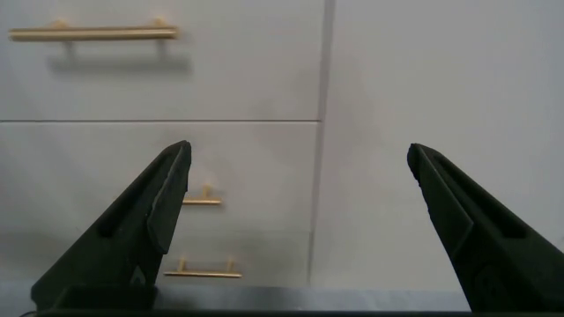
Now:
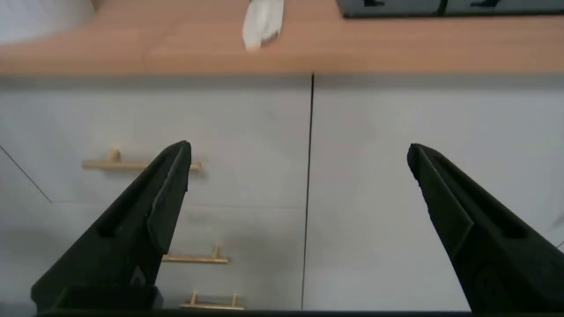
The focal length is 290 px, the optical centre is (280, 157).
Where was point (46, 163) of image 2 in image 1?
out of view
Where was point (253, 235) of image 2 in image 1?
[248, 187]
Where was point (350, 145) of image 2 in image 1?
[383, 25]
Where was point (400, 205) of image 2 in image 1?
[441, 135]
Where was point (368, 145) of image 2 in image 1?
[409, 25]
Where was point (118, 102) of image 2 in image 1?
out of view
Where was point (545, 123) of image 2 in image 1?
out of view
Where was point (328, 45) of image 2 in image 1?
out of view
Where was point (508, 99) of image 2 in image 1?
out of view
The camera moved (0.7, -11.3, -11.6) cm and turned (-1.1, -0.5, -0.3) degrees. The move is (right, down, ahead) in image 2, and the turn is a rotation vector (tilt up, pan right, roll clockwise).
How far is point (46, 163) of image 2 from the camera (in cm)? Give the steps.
Same point in image 1: out of view, so can't triangulate
Depth ≈ 42.0 cm
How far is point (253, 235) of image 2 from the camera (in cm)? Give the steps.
Same point in image 1: (248, 187)
Lens distortion: small
Corrected for the turn = (248, 187) rotated by (1.1, 0.5, 0.3) degrees = (250, 181)
Shift in y = 181 − 235 = -54 px
Pixels from centre = 181 − 157 = 24 px
Depth = (focal length × move down − pixels from centre × move ahead) / shift = (290 × (-11.3) − 24 × (-11.6)) / (-54) = (-3277 − (-278.4)) / (-54) = -2998.6 / (-54) = 55.5 cm
